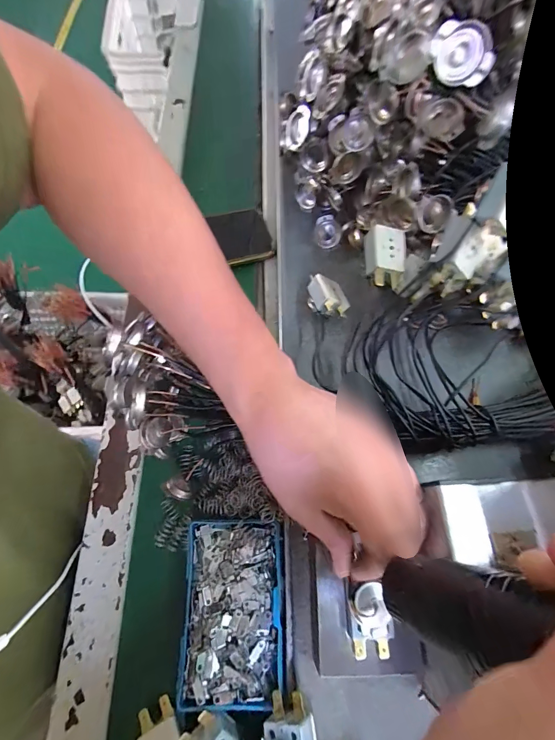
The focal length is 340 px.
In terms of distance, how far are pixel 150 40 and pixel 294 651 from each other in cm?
138.7

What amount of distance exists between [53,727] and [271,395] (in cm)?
27.7

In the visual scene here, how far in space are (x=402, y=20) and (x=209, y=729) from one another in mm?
505

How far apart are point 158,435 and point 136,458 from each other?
0.057 metres

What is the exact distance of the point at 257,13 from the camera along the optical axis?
68.4 centimetres

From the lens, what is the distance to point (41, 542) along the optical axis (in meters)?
0.268

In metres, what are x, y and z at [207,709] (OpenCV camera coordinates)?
(-0.046, 0.222, 0.220)

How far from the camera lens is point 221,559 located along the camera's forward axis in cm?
26.0

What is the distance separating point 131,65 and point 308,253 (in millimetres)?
794

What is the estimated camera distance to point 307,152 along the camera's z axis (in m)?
0.332

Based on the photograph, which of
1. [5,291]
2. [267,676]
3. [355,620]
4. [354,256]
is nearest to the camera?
[355,620]

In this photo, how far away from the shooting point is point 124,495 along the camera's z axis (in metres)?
0.288

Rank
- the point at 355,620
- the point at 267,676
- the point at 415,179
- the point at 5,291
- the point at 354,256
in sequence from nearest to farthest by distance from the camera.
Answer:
the point at 355,620
the point at 267,676
the point at 415,179
the point at 354,256
the point at 5,291

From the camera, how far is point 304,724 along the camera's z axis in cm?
20.2

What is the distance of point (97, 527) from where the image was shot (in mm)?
279

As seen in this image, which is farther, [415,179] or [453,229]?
[415,179]

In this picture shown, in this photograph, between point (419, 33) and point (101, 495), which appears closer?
point (419, 33)

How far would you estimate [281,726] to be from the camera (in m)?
0.204

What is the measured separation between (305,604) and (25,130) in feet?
1.087

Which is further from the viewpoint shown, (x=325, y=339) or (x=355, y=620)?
(x=325, y=339)

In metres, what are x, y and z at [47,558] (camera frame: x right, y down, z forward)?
(-0.184, 0.152, 0.269)

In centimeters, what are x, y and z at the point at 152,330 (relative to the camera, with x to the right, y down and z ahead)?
(-9.1, -2.9, 24.5)

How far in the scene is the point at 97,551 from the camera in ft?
0.892
